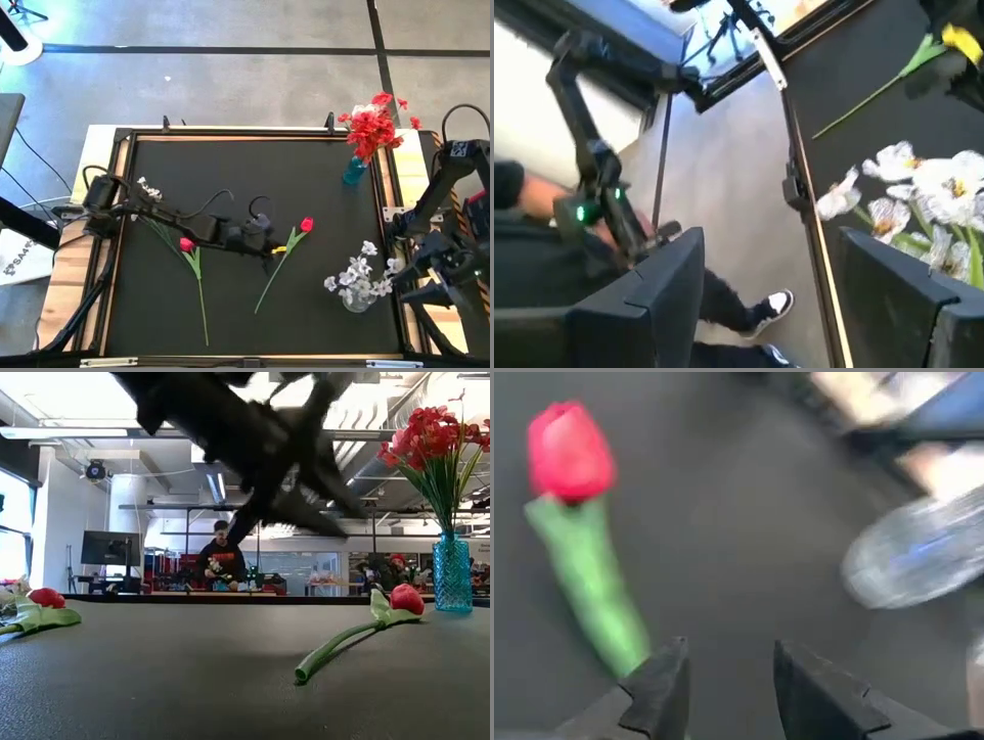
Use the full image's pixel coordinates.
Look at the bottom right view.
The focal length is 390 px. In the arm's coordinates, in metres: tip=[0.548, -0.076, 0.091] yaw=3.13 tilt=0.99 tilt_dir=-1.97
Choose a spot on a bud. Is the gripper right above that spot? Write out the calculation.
Bud: pixel (566, 450)
Going straight down, the gripper lands at: (625, 720)
Error right in the picture ~ -0.054 m
Error up in the picture ~ 0.118 m
Picture right, in the arm's axes = (cos(yaw), sin(yaw)) = (cos(3.13), sin(3.13)) = (-1.000, 0.012)
Picture up, in the arm's axes = (-sin(yaw), cos(yaw)) = (-0.012, -1.000)
Move = error right * picture right + error up * picture up = -0.054 * (-1.000, 0.012) + 0.118 * (-0.012, -1.000) = (0.053, -0.119) m
Goal = tip + move = (0.548, -0.076) + (0.053, -0.119) = (0.601, -0.195) m
Length of the move = sqrt(0.053**2 + (-0.119)**2) = 0.130 m
Lined up (within 0.02 m)? 0.130 >= 0.02, so no
